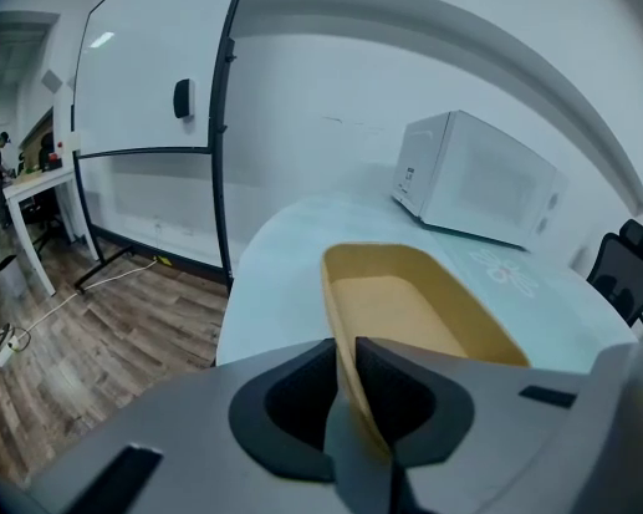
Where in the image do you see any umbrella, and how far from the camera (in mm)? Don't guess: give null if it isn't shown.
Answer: null
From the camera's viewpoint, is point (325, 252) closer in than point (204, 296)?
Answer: Yes.
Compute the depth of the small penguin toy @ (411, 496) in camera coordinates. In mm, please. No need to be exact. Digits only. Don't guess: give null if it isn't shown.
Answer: null
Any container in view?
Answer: Yes.
